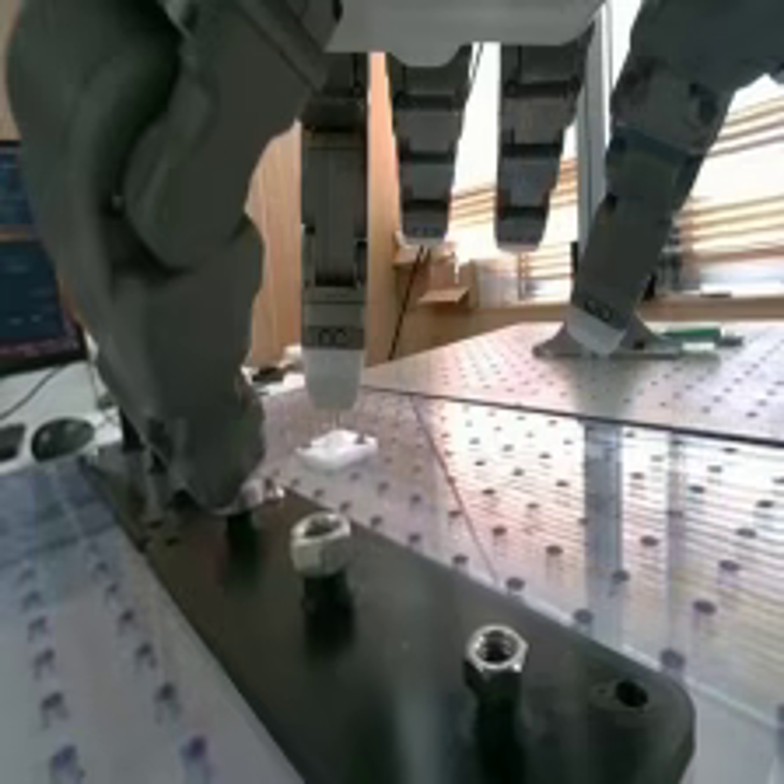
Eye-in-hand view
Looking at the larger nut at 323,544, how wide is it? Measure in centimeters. 1.8 cm
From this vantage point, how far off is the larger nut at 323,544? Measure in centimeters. 14.6 cm
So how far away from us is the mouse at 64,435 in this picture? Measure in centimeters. 66.0 cm
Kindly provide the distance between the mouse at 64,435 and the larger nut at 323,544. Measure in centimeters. 67.6 cm
